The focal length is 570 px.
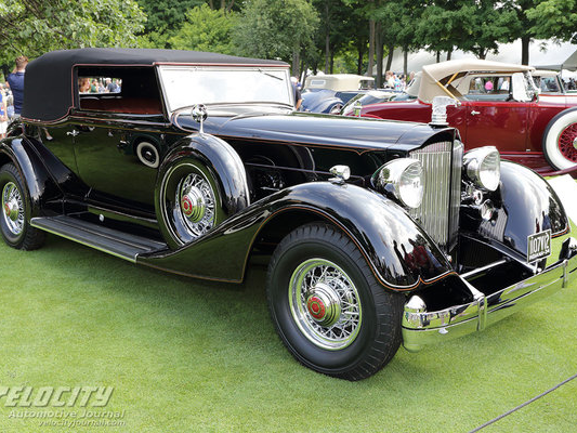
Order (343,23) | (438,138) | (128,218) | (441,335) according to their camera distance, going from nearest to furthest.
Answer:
(441,335) → (438,138) → (128,218) → (343,23)

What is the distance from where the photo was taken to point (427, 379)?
3042 millimetres

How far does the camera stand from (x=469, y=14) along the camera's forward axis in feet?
83.9

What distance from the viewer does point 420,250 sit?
2.76 meters

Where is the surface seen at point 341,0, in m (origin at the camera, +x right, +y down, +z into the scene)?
(3.47, -14.14, 37.25)

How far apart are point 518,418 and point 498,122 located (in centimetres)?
677

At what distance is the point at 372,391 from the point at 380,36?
3510 centimetres

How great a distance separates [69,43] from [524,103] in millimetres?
8159

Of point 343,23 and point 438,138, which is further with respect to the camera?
point 343,23

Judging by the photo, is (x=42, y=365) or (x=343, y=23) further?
(x=343, y=23)

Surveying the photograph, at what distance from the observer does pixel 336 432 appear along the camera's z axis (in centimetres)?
255

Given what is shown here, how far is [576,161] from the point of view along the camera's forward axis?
8076 millimetres

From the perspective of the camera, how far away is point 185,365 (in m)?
3.16

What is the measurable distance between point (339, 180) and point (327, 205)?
0.22 m

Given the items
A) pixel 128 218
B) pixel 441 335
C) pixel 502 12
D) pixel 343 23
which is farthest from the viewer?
pixel 343 23

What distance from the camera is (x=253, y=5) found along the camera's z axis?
33460 mm

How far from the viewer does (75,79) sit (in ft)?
15.8

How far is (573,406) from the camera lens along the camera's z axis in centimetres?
275

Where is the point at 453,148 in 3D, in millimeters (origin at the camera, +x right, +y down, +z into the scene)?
(1010, -416, 3512)

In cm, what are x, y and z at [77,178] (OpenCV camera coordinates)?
(-192, -35, 511)

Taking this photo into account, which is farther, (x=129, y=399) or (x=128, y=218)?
(x=128, y=218)

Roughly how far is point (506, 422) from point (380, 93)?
12.3m

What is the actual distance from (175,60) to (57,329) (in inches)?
84.6
